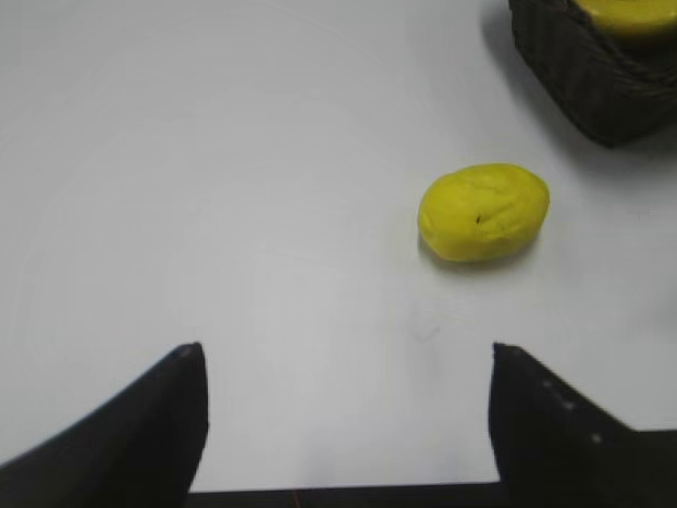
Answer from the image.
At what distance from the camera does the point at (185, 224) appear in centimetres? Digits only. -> 37.6
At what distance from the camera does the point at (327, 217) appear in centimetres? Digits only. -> 37.3
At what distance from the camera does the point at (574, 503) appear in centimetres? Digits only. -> 8.2
